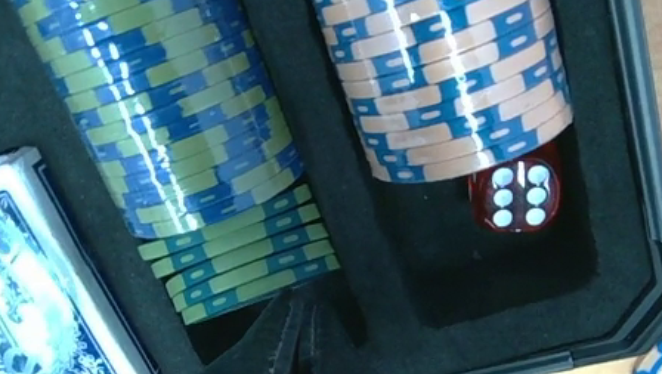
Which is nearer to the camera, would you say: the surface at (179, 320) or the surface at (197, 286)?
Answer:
The surface at (197, 286)
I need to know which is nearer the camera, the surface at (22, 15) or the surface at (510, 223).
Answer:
The surface at (22, 15)
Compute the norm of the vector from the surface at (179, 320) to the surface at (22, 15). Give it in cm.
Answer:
7.1 cm
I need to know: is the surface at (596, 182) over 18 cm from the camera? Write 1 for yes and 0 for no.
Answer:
0
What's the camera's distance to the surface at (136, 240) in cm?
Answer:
13.7 cm
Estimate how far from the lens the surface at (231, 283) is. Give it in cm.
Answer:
12.3 cm
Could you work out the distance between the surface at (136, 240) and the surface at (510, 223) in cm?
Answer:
8.0 cm
